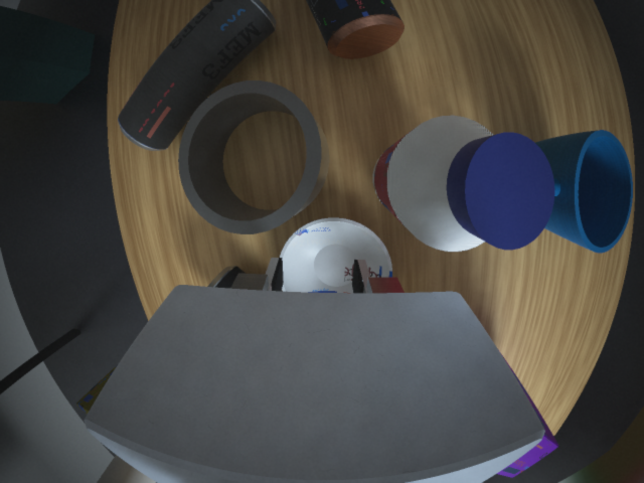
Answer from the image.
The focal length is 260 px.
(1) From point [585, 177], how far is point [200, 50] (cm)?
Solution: about 28 cm
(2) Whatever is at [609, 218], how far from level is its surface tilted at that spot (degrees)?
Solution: about 89 deg
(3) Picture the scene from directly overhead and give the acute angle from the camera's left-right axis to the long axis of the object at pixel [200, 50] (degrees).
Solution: about 43 deg
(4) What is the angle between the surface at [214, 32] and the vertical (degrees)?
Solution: about 59 deg
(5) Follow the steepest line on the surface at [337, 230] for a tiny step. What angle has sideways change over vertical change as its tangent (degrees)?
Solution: about 53 deg
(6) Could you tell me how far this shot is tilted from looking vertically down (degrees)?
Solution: about 16 deg
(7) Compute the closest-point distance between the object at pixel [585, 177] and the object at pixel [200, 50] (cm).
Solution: about 18 cm
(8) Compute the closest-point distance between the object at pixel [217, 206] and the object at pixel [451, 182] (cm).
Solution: about 3 cm
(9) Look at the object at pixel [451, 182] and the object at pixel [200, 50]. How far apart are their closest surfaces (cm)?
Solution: about 12 cm
